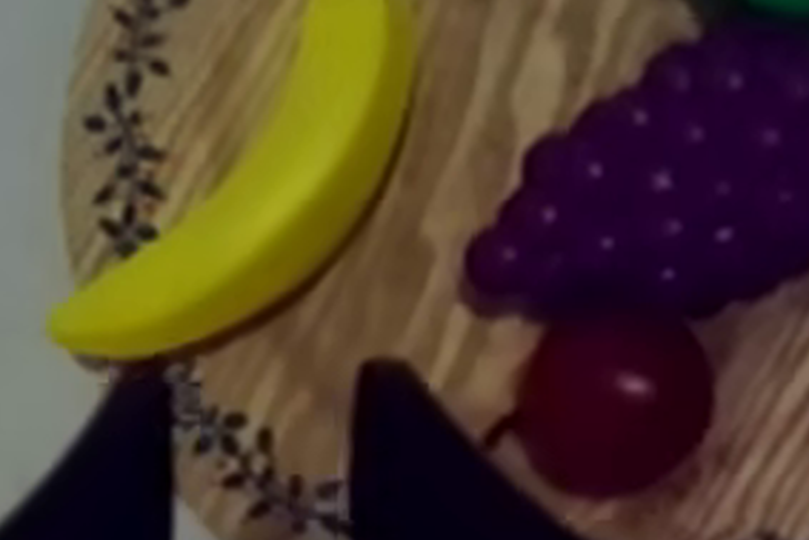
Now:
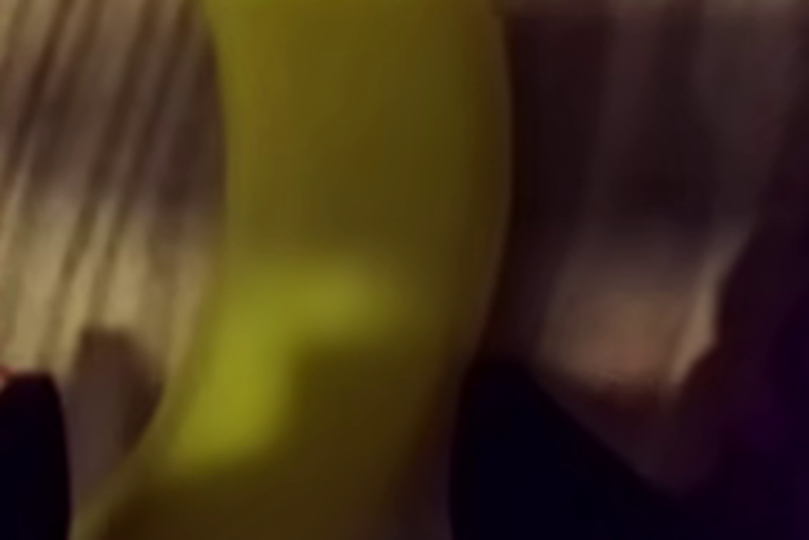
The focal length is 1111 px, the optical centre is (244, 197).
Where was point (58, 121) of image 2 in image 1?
[224, 80]
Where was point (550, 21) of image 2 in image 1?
[452, 67]
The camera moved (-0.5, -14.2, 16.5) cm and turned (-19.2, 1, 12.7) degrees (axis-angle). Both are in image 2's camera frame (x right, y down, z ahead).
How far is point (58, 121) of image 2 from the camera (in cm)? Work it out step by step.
Match in image 1: (224, 80)
Lens distortion: small
With the camera's turn undone = (224, 80) rotated by (19.2, -1, -12.7) degrees = (130, -312)
Disparity in y = -312 - 121 = -433 px
Pixels from centre = -312 - 197 = -509 px
Depth = (focal length * move down - pixels from centre * move ahead) / disparity = (1111 * (-14.2) - (-509) * 16.5) / (-433) = (-15776.2 - (-8398.5)) / (-433) = -7377.7 / (-433) = 17.0 cm
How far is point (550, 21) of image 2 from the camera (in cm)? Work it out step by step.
Match in image 1: (452, 67)
Lens distortion: too large to triangulate
Depth by eye ≈ 15.0 cm
